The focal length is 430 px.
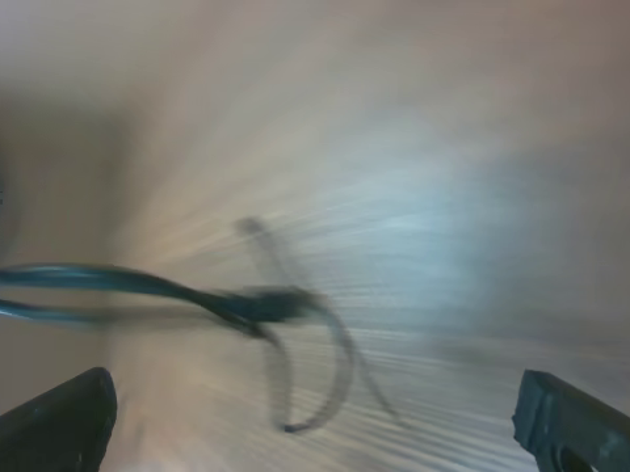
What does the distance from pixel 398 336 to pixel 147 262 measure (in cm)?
60.5

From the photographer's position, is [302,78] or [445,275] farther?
[302,78]

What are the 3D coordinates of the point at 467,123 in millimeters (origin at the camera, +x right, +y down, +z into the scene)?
(82, -60, 227)

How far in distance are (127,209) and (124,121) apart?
0.225 m

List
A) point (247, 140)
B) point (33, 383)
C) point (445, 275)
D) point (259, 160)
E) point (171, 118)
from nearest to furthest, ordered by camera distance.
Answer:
point (445, 275)
point (259, 160)
point (247, 140)
point (171, 118)
point (33, 383)

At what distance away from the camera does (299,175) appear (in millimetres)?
360

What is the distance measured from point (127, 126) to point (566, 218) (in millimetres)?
1022

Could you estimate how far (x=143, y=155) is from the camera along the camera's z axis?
2.808 feet

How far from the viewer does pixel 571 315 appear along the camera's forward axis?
17.4 cm

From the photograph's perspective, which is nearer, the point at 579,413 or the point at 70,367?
the point at 579,413

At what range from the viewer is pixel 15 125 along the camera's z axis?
0.885 m

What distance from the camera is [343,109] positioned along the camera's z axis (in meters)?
0.320

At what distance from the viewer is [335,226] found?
1.027ft

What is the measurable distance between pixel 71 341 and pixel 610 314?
0.976 m

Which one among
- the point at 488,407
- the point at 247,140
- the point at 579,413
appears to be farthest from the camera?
the point at 247,140

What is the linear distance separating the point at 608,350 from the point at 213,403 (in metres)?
0.395

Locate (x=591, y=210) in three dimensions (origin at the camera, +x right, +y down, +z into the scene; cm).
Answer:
(11.4, -1.1, 17.2)

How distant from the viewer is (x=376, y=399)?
26.1 cm

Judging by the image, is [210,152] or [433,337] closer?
[433,337]

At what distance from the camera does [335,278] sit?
1.007ft

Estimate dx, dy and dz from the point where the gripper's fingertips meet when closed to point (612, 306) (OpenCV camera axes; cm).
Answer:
(11.4, -0.7, 6.7)

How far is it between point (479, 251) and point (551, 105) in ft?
0.246

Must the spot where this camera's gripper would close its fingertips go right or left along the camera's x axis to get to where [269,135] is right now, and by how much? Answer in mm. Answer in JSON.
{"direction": "left", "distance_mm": 45}

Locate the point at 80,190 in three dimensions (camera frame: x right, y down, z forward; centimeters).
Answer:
(-51.3, -10.0, 93.7)

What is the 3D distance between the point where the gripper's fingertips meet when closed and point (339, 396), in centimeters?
20.9

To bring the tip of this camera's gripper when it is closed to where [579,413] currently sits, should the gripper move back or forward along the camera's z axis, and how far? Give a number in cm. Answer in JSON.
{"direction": "back", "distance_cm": 2.0}

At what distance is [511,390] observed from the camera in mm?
192
